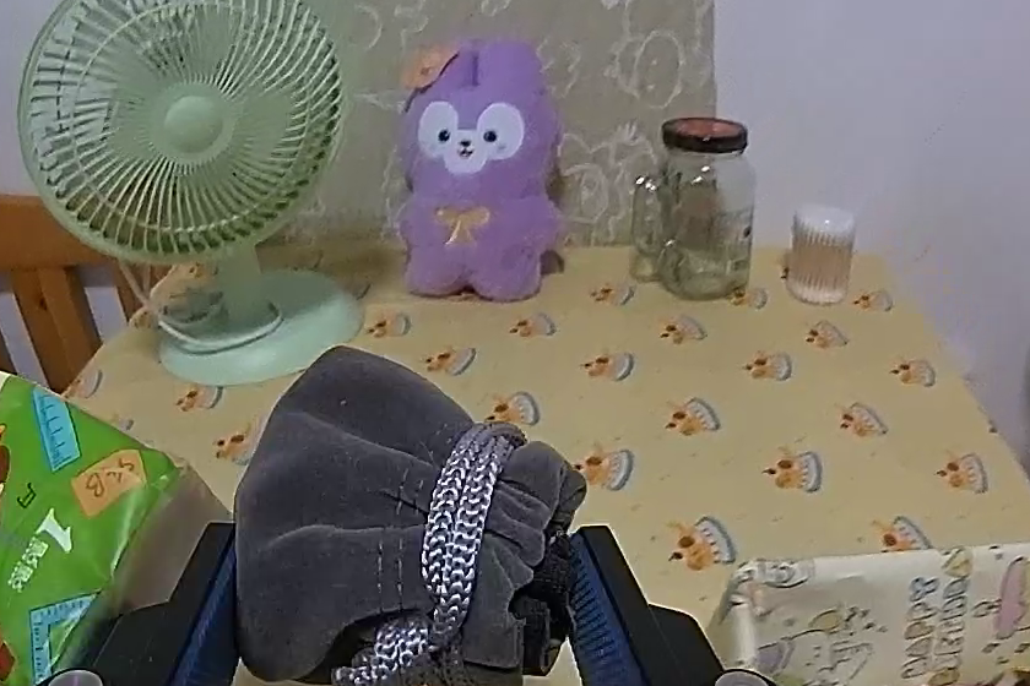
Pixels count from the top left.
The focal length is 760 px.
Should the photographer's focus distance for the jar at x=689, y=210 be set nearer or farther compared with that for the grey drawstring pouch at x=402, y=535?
Farther.

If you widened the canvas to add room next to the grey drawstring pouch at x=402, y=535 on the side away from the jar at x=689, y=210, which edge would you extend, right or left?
Left.

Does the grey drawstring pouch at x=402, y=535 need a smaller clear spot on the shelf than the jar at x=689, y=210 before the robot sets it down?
Yes.

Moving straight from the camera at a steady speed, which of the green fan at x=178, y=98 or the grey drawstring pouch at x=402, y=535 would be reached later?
The green fan.

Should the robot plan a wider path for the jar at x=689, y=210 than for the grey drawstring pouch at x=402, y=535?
Yes.

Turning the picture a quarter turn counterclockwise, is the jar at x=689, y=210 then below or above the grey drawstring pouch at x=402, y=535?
Above.

